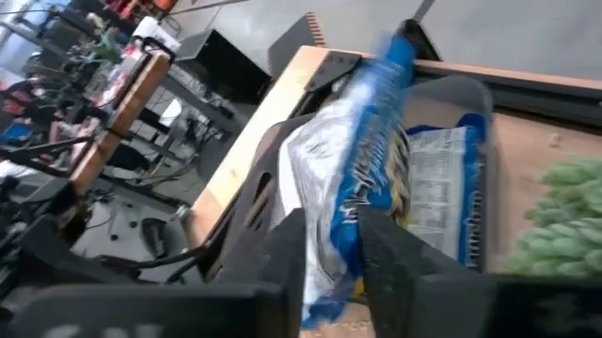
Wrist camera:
How far past the fingertips, in the pointing direction, is the crinkled blue packet at pixel [362, 178]?
0.6 centimetres.
Determine the vertical component, in the gripper camera image, of the crinkled blue packet at pixel [362, 178]'s offset from the gripper's pointing line.
1.4 centimetres up.
Does aligning the hand with the crinkled blue packet at pixel [362, 178] involve moving right? (yes/no)
Yes.
